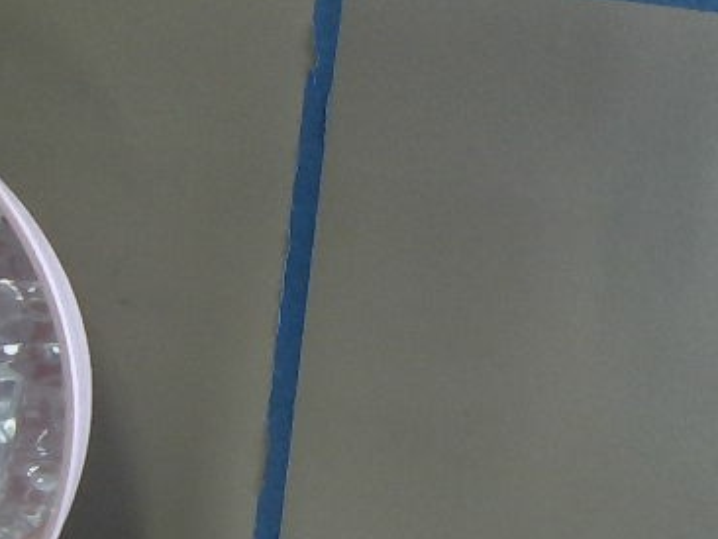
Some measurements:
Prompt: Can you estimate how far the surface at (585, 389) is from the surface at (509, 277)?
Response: 2.1 inches

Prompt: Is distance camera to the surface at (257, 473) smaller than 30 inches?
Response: Yes

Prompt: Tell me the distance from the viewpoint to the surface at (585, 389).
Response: 13.5 inches

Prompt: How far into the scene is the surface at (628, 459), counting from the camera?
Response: 13.5 inches

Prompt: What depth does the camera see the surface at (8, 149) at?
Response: 13.7 inches

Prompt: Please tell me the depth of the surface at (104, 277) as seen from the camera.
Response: 13.7 inches

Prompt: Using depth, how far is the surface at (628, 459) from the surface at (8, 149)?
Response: 10.3 inches

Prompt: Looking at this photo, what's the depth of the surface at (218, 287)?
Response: 13.6 inches

